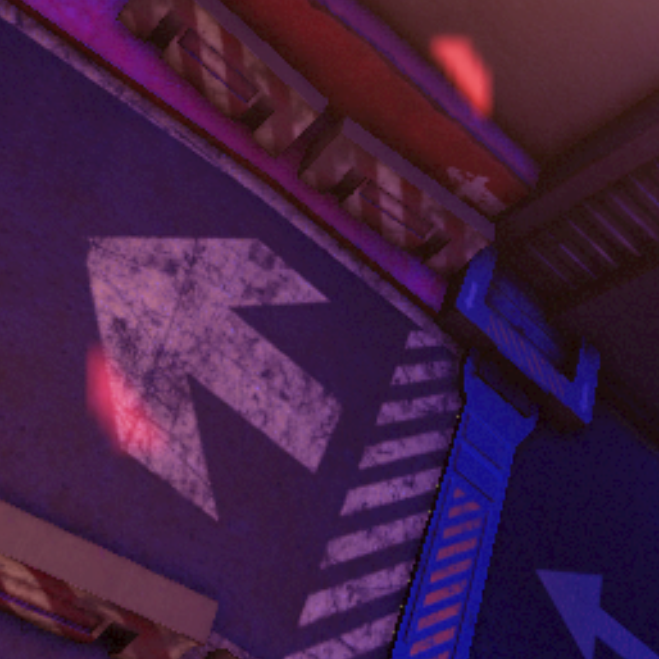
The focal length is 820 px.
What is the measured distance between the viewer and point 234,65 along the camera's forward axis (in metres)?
9.16

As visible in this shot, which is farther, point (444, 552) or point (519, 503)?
point (519, 503)

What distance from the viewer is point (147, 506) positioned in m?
7.51

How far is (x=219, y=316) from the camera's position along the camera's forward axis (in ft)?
28.5

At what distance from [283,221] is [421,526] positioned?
12.3 ft

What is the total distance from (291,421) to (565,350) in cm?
487

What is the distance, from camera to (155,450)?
7.74m

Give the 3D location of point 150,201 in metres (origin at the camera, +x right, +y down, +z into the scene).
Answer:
(-1.94, -1.42, 8.67)

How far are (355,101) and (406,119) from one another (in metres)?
0.71

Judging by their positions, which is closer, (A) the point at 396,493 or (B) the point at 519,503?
(A) the point at 396,493

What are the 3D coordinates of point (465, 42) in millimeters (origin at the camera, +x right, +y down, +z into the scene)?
(1709, -3659, 9971)

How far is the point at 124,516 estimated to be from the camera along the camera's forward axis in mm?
7353

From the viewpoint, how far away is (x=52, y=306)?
7598 millimetres

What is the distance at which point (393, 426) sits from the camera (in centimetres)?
961

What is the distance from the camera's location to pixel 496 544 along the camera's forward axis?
9.89 metres

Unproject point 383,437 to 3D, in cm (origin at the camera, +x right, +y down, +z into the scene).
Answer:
(59, 113, 945)

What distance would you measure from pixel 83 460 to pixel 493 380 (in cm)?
542

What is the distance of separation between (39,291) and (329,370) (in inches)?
130

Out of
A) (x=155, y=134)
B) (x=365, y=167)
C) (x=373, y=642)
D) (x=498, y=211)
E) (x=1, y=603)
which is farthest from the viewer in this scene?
(x=498, y=211)

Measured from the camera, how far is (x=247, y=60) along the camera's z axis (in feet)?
29.8

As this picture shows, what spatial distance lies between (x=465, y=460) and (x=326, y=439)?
195 cm

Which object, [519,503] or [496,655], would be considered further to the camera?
[519,503]

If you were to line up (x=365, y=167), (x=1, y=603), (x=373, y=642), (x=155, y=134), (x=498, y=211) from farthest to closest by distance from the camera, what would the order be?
(x=498, y=211)
(x=365, y=167)
(x=155, y=134)
(x=373, y=642)
(x=1, y=603)
